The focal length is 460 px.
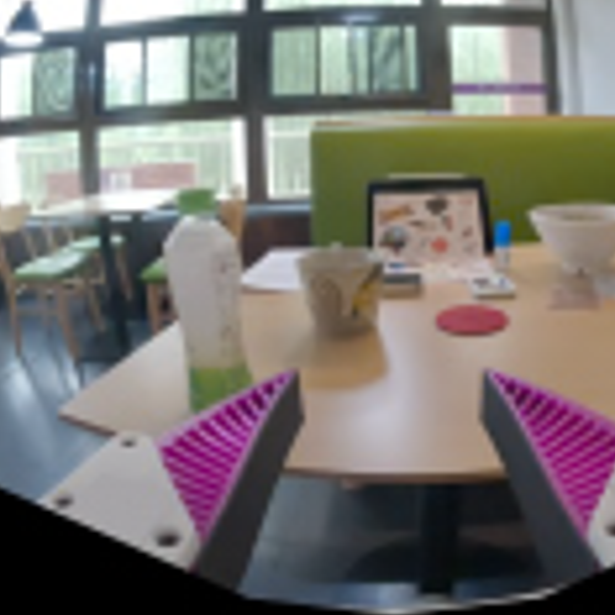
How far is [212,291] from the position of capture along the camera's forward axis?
34.7 centimetres

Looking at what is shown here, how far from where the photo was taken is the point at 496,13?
270.0cm

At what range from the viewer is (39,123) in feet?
10.156

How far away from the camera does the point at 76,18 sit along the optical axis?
2.794m

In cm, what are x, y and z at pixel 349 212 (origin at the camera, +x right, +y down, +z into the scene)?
(13.6, -30.9, 148.5)

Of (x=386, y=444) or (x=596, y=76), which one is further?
(x=596, y=76)

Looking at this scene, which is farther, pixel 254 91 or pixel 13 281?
pixel 254 91

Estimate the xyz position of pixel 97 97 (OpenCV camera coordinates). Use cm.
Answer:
(-173.2, -149.9, 307.1)

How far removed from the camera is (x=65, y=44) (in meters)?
2.863

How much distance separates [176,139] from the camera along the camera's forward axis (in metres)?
3.281

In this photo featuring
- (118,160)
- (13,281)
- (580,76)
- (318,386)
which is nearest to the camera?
(318,386)

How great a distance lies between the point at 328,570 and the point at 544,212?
1087 mm

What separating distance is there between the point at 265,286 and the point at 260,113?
2807mm

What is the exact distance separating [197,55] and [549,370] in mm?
3438

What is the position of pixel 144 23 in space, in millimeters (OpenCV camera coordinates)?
(-1372, -2045, 2895)

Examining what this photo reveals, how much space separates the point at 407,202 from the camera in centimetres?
89.7

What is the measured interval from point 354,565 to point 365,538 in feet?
0.407

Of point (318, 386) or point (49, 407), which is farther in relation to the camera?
point (49, 407)

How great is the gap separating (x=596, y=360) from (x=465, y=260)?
445 mm

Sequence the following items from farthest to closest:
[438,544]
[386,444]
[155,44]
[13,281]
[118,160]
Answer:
1. [118,160]
2. [155,44]
3. [13,281]
4. [438,544]
5. [386,444]

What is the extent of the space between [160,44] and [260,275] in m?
3.041

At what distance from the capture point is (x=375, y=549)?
1207mm

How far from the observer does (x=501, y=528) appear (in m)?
1.163
